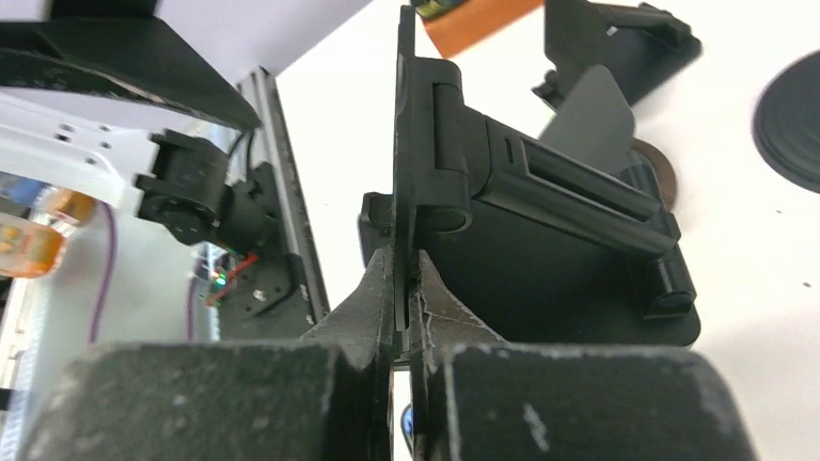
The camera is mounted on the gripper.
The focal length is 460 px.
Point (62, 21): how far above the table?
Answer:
11.5 inches
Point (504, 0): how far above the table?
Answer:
1.2 inches
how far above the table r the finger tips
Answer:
8.3 inches
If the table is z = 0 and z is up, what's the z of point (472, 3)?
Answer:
1.8 inches
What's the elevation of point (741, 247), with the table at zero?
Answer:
0.0 inches
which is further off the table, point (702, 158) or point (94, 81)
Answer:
Point (94, 81)
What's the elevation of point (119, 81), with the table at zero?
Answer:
10.6 inches
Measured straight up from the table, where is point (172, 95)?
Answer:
10.0 inches
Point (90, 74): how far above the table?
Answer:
11.0 inches
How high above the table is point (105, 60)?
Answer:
10.9 inches
